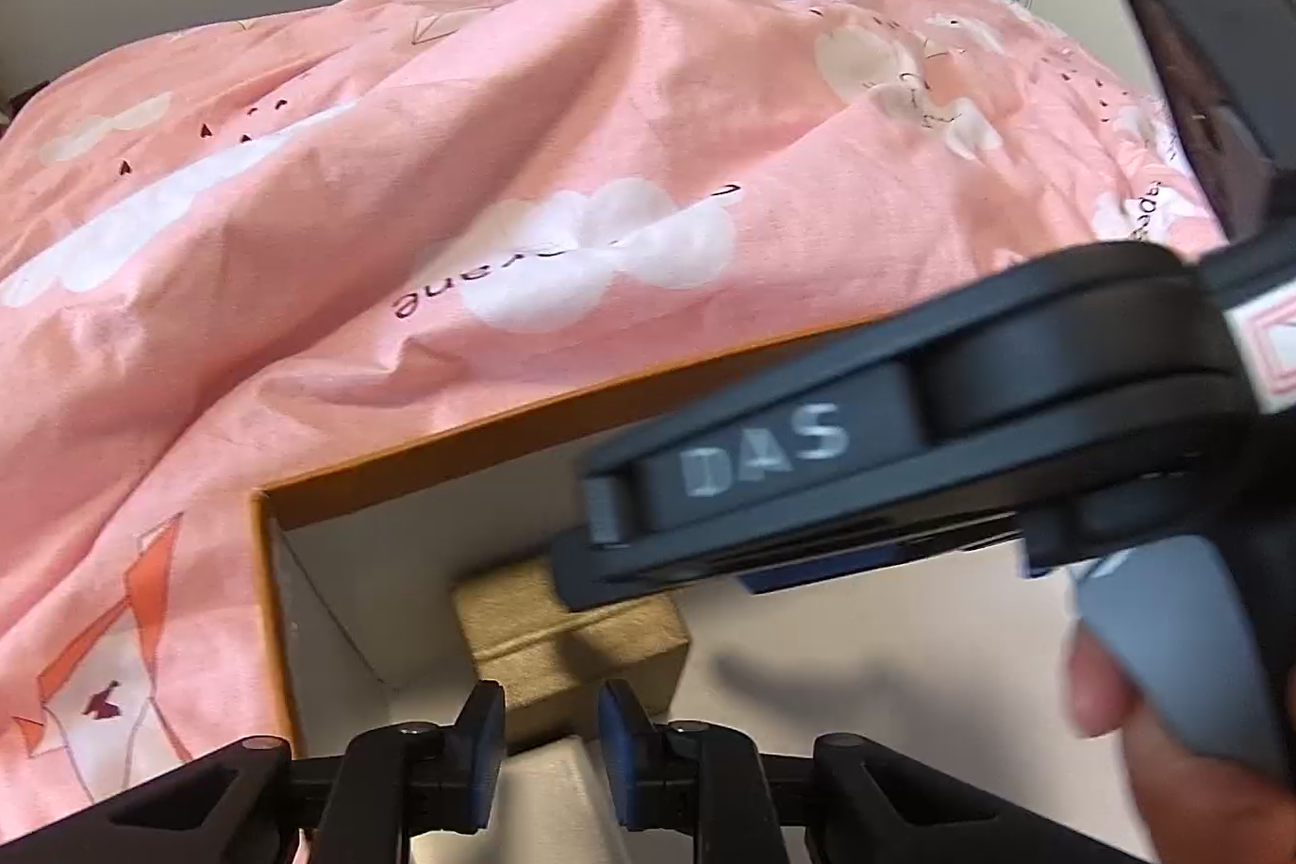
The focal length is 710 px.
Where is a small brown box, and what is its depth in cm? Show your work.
Position in the image: (549, 656)
Edge pixels: (480, 677), (676, 606)
Apparent size = sqrt((676 - 480)^2 + (677 - 606)^2) = 208 px
Physical size: about 5.6 cm
Distance from the camera = focal length * physical size / apparent size = 710 * 5.6 / 208 = 19.1 cm
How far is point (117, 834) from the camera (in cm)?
6.3
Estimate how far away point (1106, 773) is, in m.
0.209
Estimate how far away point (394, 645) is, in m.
0.225
